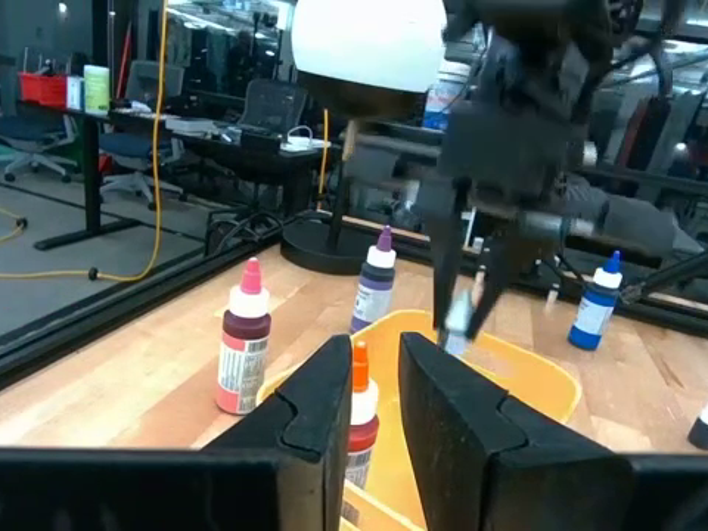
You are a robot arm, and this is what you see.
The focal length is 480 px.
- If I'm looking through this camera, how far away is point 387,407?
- 39.7cm.
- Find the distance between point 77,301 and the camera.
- 220.5cm.
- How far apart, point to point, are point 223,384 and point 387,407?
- 13.6cm.
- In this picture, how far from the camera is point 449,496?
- 7.3cm.
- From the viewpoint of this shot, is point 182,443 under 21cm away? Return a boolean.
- False
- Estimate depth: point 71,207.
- 339.8cm.
